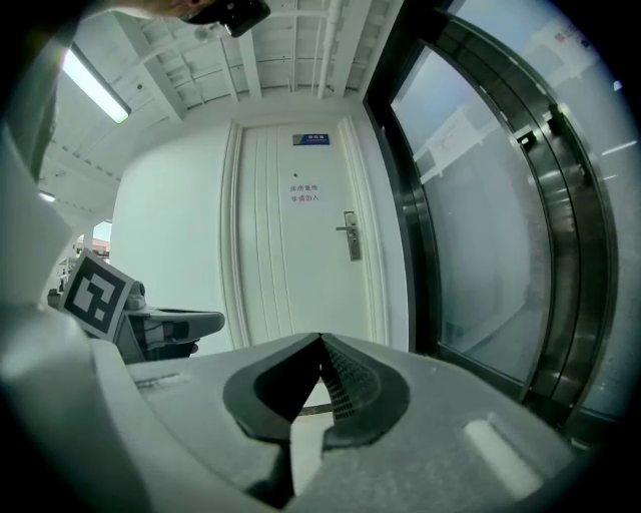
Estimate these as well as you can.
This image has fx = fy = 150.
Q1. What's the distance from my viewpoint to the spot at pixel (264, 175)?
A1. 93.8 cm

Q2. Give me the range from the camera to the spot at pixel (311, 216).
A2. 95.4 cm

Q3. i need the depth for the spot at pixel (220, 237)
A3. 82.1 cm

